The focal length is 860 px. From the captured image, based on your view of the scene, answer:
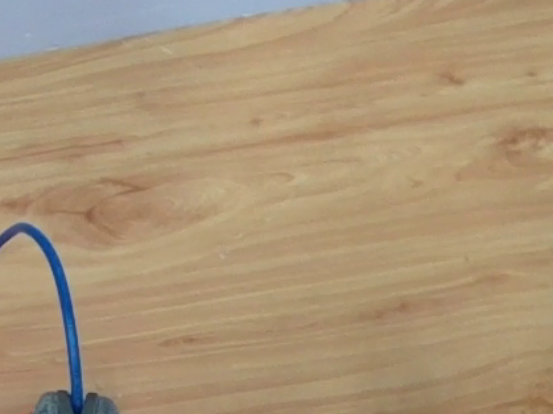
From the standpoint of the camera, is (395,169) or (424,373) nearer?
(424,373)

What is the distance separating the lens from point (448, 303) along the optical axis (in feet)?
2.005

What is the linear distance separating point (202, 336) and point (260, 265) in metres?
0.067

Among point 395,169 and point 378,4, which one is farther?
point 378,4

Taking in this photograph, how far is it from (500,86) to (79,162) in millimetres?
317

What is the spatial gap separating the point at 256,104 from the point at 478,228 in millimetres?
183

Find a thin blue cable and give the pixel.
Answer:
(69, 318)

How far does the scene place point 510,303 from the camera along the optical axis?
2.018ft

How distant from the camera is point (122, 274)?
0.599m

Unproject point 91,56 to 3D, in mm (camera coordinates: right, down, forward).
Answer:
(-148, -120, 685)

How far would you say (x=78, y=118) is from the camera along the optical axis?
2.157 feet

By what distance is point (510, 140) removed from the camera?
677mm

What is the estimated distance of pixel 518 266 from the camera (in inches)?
24.75

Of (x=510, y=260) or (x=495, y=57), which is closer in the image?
(x=510, y=260)

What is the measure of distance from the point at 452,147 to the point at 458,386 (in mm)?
181

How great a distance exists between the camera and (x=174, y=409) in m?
0.557

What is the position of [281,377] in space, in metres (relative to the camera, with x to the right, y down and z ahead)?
(0.002, 0.114, 0.575)

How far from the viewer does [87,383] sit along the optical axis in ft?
1.836
